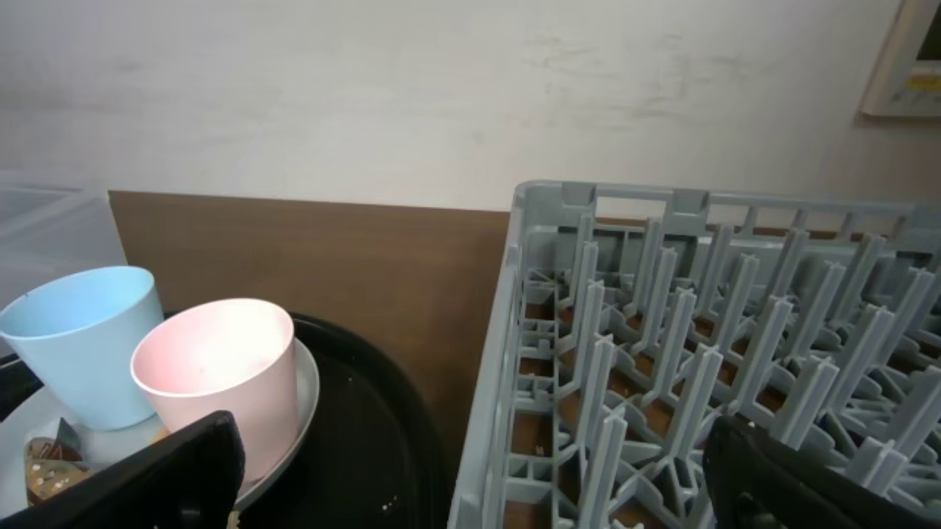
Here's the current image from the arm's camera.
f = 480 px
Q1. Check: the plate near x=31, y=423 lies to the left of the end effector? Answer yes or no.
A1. yes

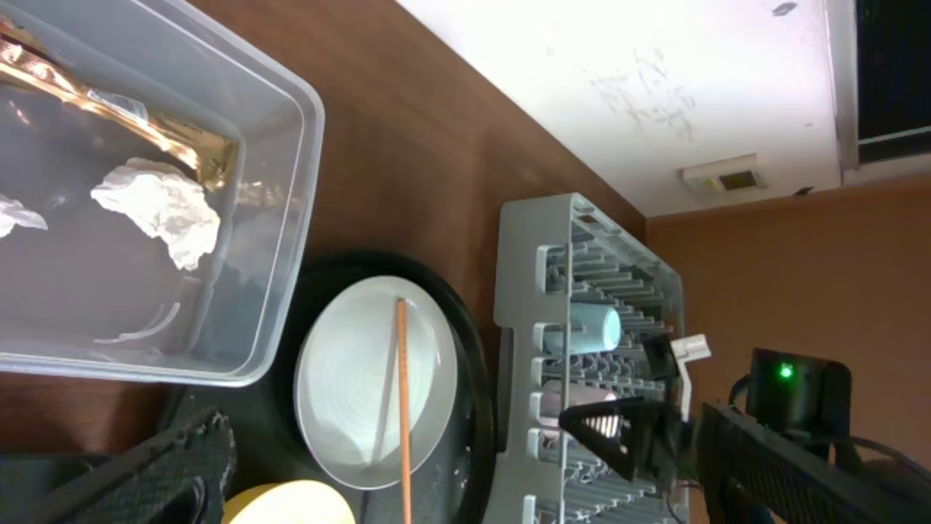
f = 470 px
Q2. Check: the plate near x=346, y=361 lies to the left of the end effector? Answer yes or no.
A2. yes

